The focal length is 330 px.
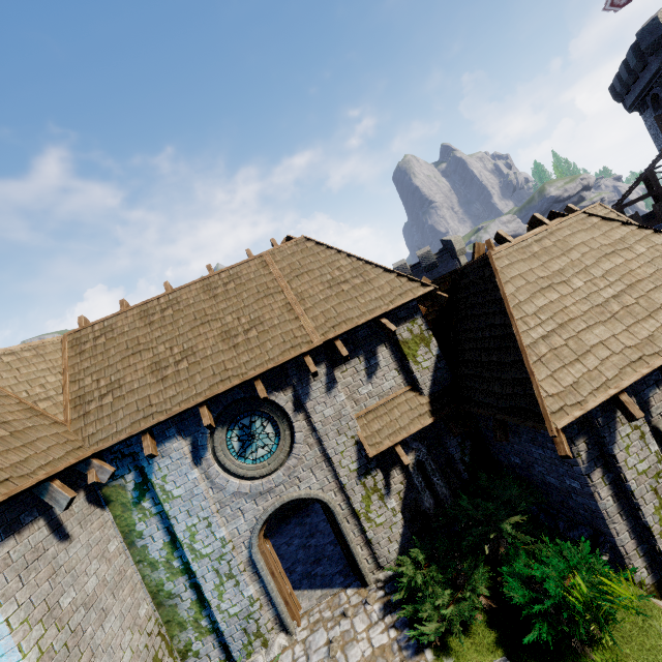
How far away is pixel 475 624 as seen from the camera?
6.38 m

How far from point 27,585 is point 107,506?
2.48 metres

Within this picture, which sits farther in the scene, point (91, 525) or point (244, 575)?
point (244, 575)

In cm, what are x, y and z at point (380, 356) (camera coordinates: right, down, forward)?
(132, 68, 886)

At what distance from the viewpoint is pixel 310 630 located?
7691mm

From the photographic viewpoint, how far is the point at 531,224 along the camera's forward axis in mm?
9055

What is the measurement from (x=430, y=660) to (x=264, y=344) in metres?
7.06

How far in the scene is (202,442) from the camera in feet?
25.6

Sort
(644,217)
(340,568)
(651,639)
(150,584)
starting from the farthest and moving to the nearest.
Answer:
(644,217) → (340,568) → (150,584) → (651,639)

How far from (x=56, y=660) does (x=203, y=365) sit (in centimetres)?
521

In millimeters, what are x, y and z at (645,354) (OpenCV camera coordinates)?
(5940, 439, 6242)

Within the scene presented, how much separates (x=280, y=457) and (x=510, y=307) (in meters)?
6.34

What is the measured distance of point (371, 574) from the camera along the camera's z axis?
324 inches

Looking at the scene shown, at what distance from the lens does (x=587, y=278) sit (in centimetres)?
736

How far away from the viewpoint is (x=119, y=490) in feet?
24.8

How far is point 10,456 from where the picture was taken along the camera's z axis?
219 inches

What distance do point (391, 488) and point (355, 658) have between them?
3347 millimetres

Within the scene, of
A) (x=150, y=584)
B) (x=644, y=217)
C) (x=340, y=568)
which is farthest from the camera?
(x=644, y=217)

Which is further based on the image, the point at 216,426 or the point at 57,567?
the point at 216,426

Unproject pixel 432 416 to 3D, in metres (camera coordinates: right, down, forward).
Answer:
(2.60, 2.18, 8.45)

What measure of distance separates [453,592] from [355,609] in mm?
2438

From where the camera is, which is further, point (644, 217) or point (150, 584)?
point (644, 217)

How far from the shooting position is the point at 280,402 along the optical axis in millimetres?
8180
